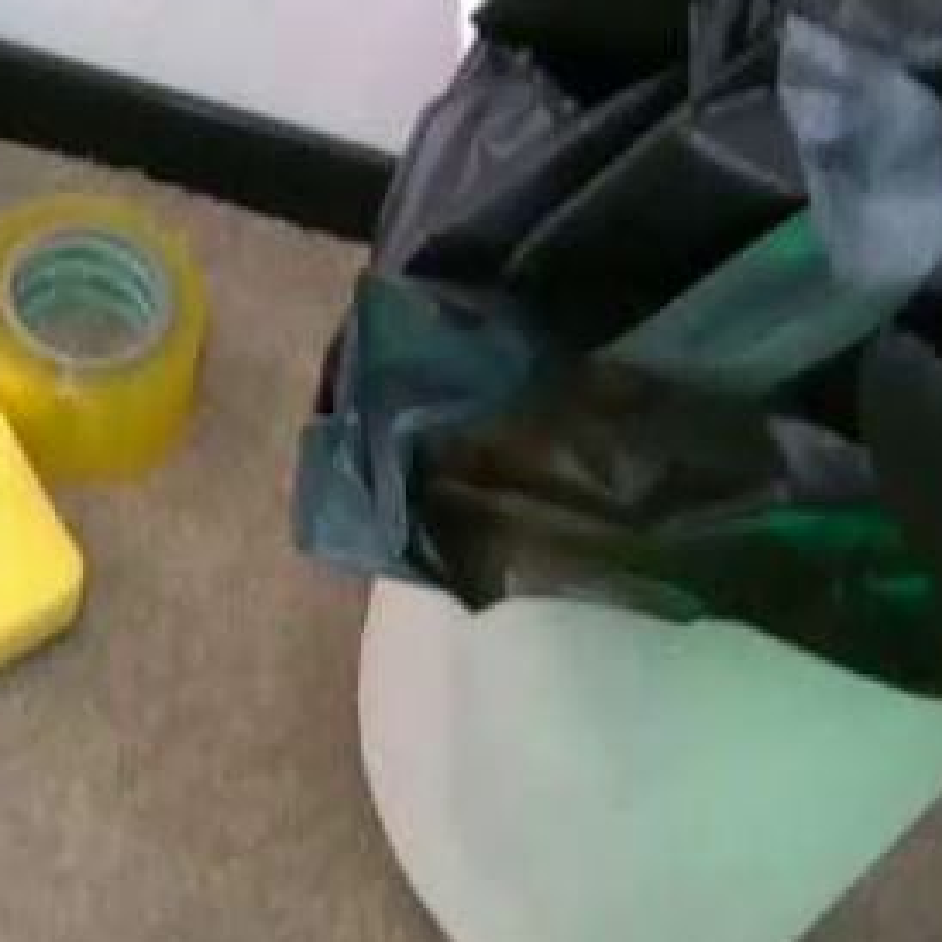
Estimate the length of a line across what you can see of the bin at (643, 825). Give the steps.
Real size ≈ 19.2 cm
Opposite edges: (369, 789), (877, 856)
Apparent size = √((877 − 369)² + (856 − 789)²) = 512 px
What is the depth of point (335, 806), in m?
0.49
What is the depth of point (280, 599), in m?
0.54
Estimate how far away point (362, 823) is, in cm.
48.4
